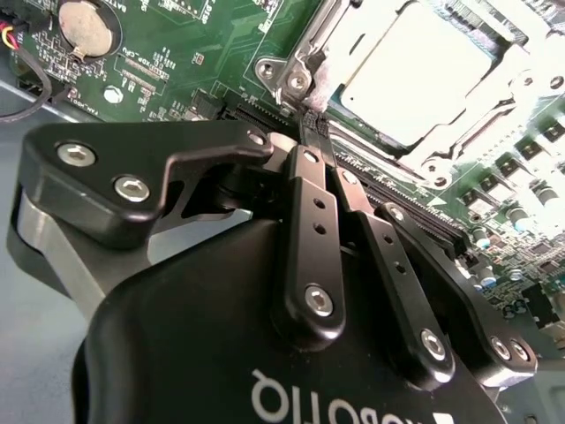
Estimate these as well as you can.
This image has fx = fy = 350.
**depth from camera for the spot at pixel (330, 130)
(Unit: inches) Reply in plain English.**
The z-distance from the camera to the spot at pixel (330, 130) is 6.0 inches.

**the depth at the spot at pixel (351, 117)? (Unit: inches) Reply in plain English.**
In this image, the depth of the spot at pixel (351, 117) is roughly 5.8 inches.

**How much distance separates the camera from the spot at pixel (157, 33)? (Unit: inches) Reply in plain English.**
Measured from the camera, the spot at pixel (157, 33) is 5.3 inches away.

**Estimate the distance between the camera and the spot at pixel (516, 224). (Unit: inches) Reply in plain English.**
Relative to the camera, the spot at pixel (516, 224) sits at a depth of 6.6 inches.

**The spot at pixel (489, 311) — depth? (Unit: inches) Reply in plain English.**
By my estimate, the spot at pixel (489, 311) is 4.0 inches from the camera.

